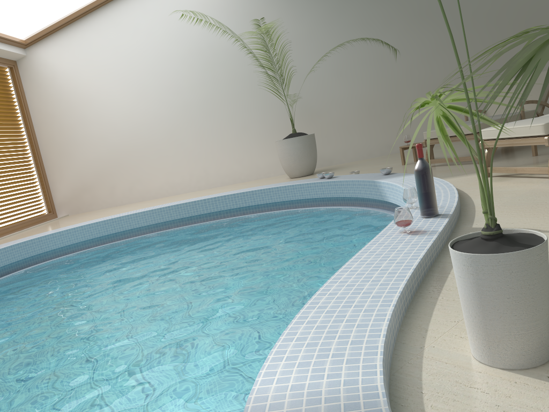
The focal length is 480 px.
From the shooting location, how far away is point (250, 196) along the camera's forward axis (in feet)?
21.0

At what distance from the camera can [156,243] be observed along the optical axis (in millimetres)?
5705

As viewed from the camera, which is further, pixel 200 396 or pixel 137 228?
pixel 137 228

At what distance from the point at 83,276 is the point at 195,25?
545 centimetres

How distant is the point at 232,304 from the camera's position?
299cm

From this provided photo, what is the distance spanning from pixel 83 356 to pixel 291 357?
1702 millimetres

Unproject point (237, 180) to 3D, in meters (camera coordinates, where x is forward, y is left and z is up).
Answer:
(8.87, 0.69, 0.47)

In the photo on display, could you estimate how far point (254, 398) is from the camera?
121 cm

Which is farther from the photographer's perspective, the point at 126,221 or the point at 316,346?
the point at 126,221

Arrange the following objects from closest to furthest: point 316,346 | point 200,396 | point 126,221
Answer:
1. point 316,346
2. point 200,396
3. point 126,221

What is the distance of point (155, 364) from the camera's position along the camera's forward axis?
2343mm

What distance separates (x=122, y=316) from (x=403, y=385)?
237 cm

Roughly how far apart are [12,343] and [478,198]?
11.0 feet

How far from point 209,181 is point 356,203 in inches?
158

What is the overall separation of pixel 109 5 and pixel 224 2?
6.87 ft

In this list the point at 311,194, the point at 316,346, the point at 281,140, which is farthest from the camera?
the point at 281,140

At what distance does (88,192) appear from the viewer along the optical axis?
359 inches

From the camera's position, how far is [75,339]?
292 cm

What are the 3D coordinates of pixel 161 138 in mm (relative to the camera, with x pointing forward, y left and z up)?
(8855, 2102, 1263)

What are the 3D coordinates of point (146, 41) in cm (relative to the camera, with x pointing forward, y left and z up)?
(859, 232, 297)

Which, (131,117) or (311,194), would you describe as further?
(131,117)

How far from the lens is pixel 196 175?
29.2 ft

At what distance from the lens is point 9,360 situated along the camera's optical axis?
2.80 metres
